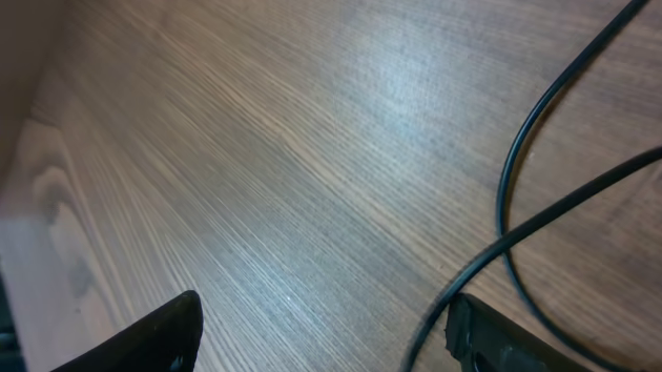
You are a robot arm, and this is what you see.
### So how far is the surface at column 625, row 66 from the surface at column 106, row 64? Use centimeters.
approximately 44.7 cm

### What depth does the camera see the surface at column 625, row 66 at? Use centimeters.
approximately 13.2 cm

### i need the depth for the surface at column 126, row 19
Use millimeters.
approximately 362 mm

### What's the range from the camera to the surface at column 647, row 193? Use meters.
approximately 0.124 m

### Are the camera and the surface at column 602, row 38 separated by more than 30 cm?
no

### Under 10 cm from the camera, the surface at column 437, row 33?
no

